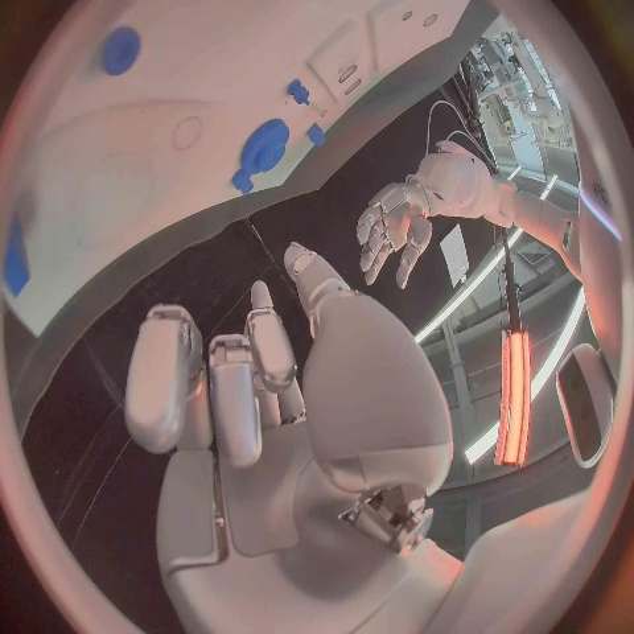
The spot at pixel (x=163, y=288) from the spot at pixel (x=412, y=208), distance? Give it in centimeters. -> 80.4 cm
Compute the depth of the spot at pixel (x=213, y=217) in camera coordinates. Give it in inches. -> 8.4 in
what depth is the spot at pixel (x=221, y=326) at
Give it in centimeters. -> 68.4 cm
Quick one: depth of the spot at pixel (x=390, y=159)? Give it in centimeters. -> 57.5 cm
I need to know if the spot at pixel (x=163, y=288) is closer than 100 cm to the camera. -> Yes
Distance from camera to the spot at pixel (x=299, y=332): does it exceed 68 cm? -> Yes
